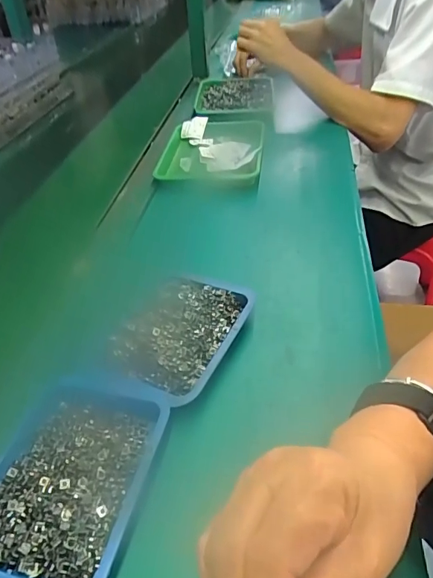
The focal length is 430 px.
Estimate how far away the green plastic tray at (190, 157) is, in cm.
74.1
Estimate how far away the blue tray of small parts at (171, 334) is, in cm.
41.6
